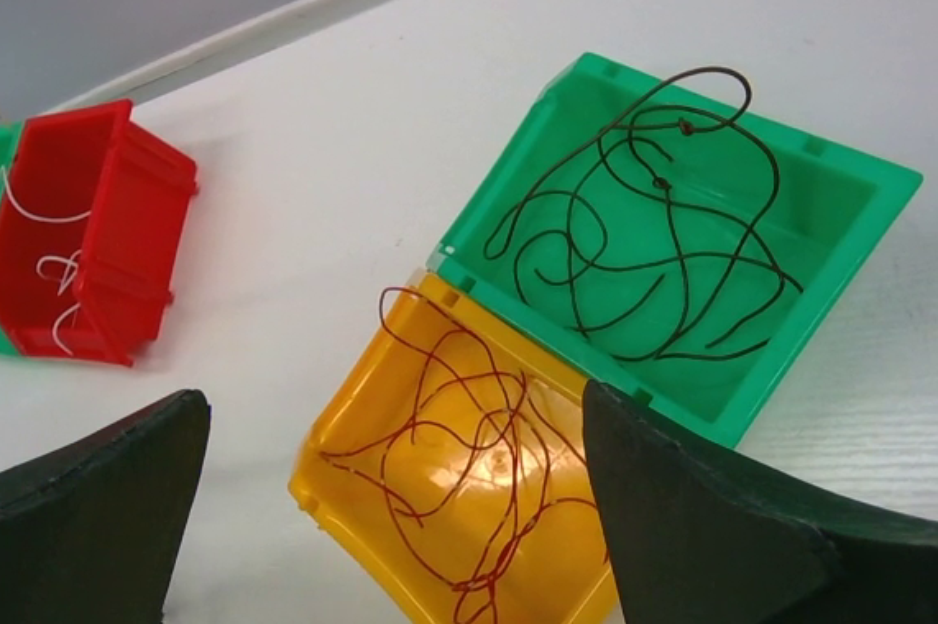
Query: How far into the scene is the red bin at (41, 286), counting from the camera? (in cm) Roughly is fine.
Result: 50
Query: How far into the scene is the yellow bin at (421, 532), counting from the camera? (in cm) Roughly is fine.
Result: 32
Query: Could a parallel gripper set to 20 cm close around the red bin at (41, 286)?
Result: Yes
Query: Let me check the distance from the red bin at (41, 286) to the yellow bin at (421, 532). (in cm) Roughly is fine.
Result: 37
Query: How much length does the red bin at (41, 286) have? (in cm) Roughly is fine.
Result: 19
